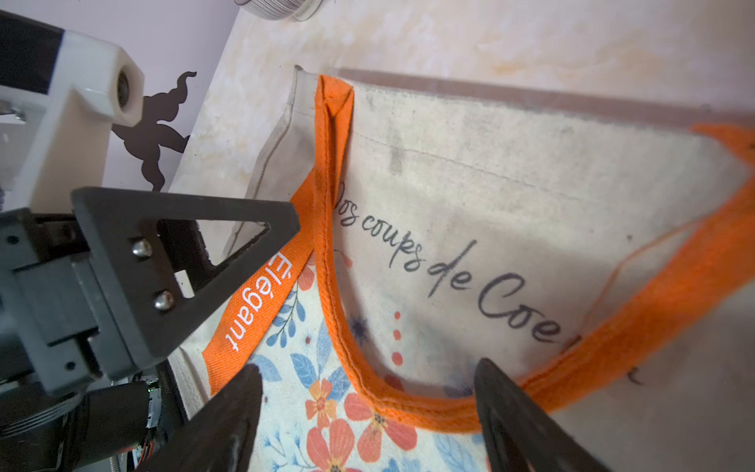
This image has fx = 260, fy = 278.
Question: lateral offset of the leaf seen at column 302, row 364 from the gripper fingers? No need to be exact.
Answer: Maybe 4 cm left.

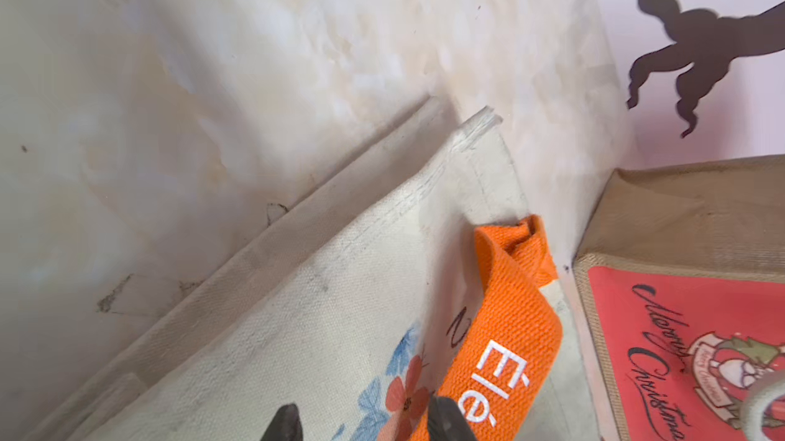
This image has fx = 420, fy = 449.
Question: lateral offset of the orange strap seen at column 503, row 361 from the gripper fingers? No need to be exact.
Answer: Maybe 6 cm right.

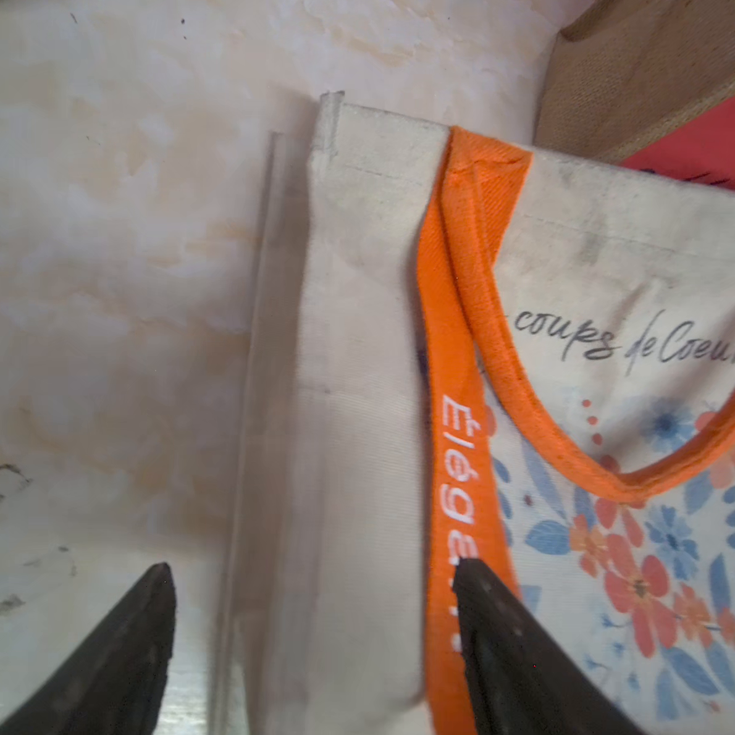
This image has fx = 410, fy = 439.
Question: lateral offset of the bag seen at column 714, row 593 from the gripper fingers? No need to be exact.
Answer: Maybe 20 cm right.

